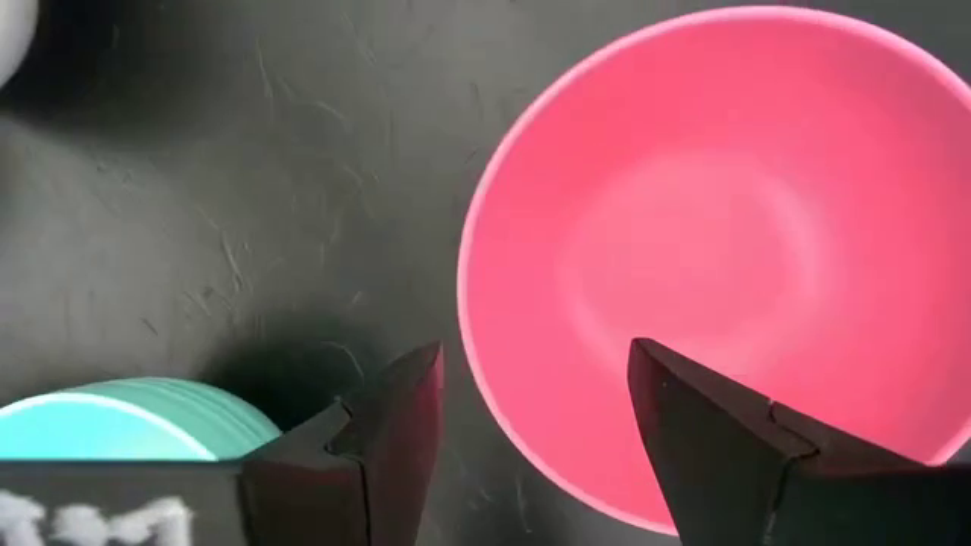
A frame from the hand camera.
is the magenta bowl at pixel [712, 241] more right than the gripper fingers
Yes
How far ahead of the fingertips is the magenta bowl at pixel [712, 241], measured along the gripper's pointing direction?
9.1 cm forward.
